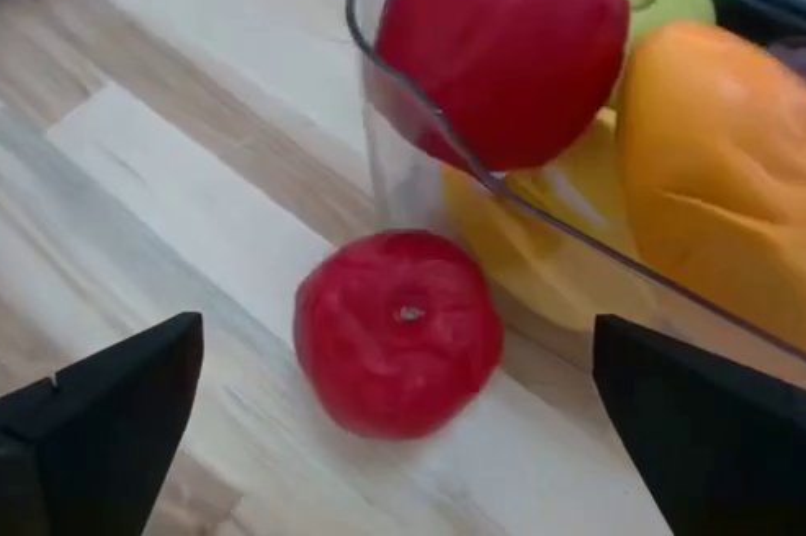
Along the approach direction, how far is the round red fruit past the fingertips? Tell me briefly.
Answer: The round red fruit: 3.7 centimetres.
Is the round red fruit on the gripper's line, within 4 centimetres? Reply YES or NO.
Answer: YES
